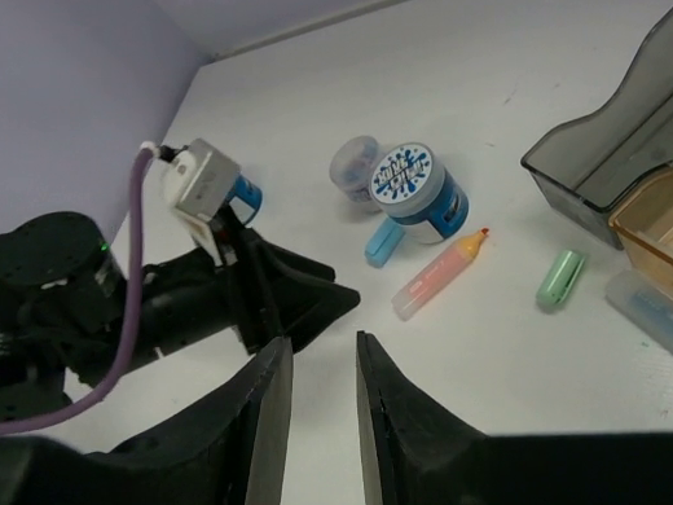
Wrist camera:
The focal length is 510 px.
In this image, the depth of the point at <633, 350> is roughly 13.0 inches.
The camera is separated from the point at <137, 264> by 12.4 inches.
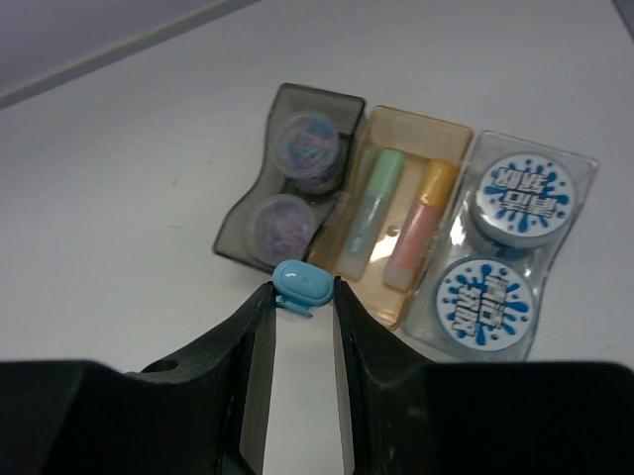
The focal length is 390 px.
In this image, the depth of the point at <4, 172> is roughly 19.8 inches.
The camera is separated from the point at <253, 112> by 16.7 inches.
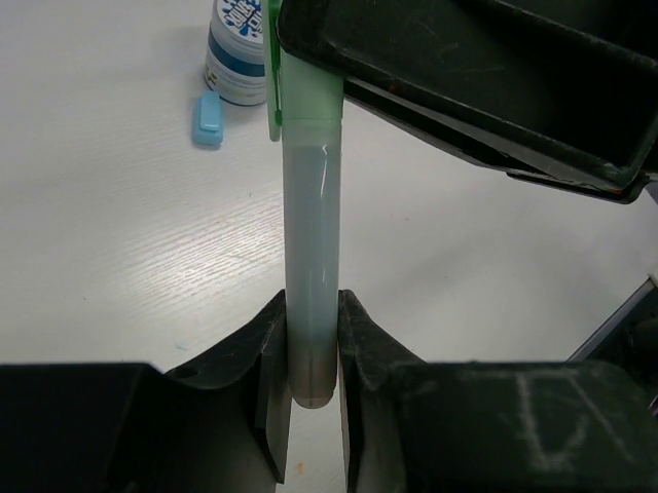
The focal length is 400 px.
In this image, the depth of the point at <117, 257> is roughly 10.8 inches.
The camera is separated from the point at <178, 77> by 13.7 inches.
